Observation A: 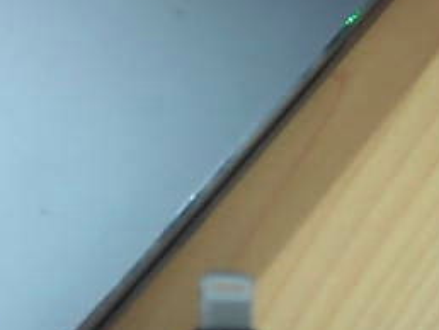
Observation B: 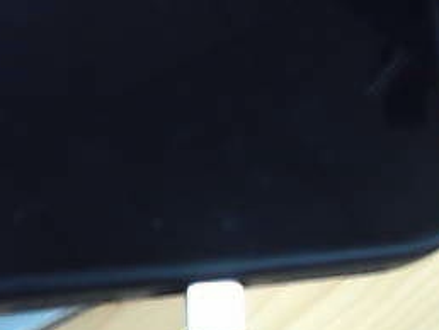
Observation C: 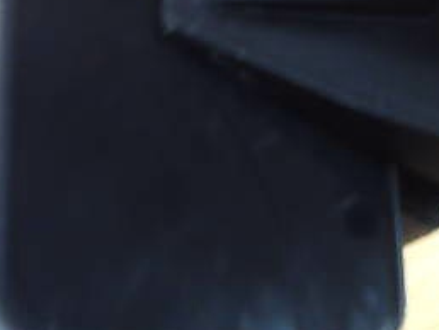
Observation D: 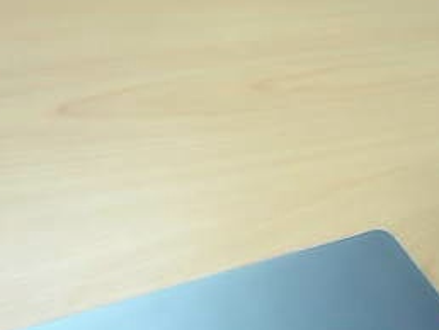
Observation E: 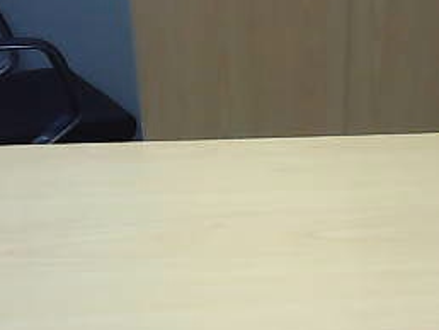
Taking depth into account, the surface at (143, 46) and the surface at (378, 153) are 1305 mm apart.
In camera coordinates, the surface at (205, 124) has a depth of 2000 mm.
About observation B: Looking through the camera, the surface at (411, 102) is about 102 mm away.
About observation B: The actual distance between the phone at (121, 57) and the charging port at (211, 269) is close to 27 mm.
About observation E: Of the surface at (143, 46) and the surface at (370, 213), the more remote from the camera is the surface at (143, 46).
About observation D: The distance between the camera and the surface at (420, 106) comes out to 571 mm.
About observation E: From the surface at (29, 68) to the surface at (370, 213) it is 2027 mm.
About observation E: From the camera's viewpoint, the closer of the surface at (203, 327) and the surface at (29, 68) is the surface at (203, 327).
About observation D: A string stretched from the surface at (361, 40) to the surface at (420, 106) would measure 84 mm.
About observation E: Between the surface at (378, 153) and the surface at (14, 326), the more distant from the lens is the surface at (378, 153).
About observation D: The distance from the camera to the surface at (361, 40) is 623 mm.
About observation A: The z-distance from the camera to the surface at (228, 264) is 182 mm.
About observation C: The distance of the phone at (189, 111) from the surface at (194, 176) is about 12 mm.
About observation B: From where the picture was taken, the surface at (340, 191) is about 95 mm away.
